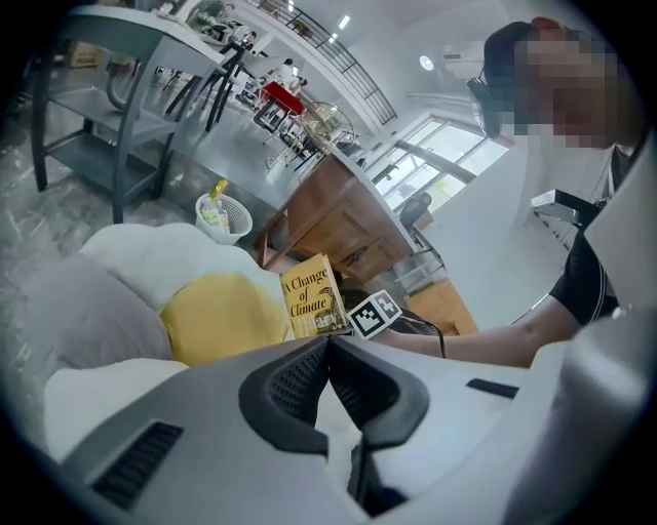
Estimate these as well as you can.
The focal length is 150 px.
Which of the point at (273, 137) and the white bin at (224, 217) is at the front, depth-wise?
Should be the white bin at (224, 217).
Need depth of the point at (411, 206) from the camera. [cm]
Looks like 212.7cm.
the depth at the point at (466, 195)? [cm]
246.3cm.
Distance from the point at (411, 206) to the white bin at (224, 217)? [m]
My estimate is 2.365m.
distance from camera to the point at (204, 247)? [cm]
About 49.5cm from the camera.
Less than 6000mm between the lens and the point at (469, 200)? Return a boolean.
True
